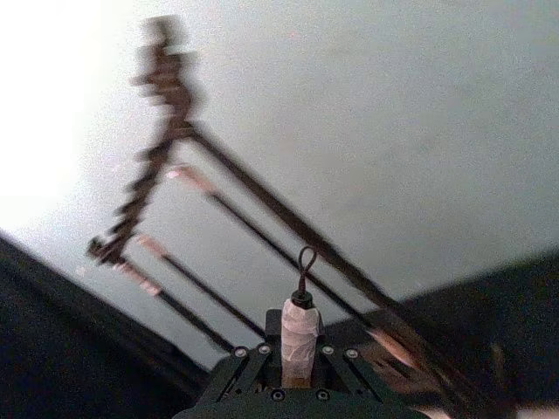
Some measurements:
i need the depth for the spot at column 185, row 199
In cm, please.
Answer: 53.4
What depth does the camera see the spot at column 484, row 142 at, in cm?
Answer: 30.4
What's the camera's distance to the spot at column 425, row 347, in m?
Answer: 0.243
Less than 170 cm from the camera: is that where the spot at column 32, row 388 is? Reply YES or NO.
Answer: YES
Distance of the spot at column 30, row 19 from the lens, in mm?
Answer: 414
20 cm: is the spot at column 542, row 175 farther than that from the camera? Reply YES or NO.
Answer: YES
